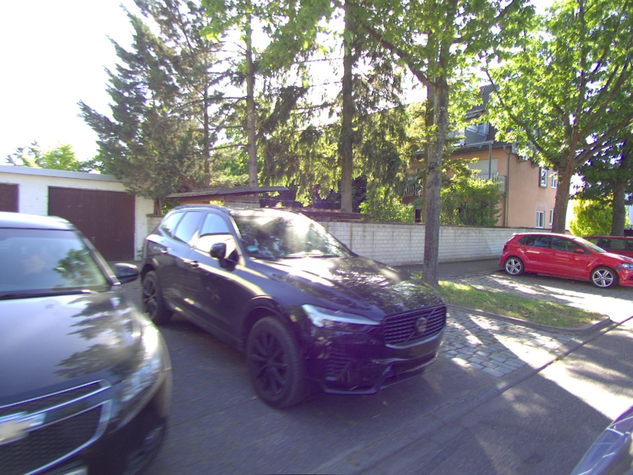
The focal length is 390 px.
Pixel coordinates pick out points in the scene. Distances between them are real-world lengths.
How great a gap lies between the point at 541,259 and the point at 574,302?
14.3 feet

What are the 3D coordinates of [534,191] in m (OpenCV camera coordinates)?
(15.38, -3.13, 28.30)

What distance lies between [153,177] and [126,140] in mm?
1224

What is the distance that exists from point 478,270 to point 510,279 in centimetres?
132

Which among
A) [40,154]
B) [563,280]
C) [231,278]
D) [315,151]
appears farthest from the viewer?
[40,154]

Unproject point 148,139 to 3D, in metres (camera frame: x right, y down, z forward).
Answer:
(-5.08, -2.85, 11.68)

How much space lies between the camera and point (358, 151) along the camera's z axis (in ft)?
39.1

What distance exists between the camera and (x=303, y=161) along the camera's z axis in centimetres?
1537

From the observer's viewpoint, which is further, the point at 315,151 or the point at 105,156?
the point at 315,151

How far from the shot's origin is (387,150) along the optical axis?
12765mm

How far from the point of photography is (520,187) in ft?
87.5

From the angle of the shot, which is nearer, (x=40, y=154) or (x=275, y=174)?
(x=275, y=174)

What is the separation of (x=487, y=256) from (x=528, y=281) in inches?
246

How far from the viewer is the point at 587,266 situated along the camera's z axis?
11725 millimetres

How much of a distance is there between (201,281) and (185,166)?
893 centimetres

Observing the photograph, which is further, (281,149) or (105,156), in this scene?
(281,149)

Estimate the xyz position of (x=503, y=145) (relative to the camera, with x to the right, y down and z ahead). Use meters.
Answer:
(12.14, -5.76, 26.02)

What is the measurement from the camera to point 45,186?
10.8m

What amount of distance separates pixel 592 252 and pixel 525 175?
17282 millimetres

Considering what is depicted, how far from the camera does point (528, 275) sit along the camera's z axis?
12.9 m

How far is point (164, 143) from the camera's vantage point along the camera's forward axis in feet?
39.6

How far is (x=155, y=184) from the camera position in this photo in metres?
11.2

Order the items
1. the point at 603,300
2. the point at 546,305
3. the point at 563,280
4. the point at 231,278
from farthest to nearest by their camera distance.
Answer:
the point at 563,280 > the point at 603,300 > the point at 546,305 > the point at 231,278
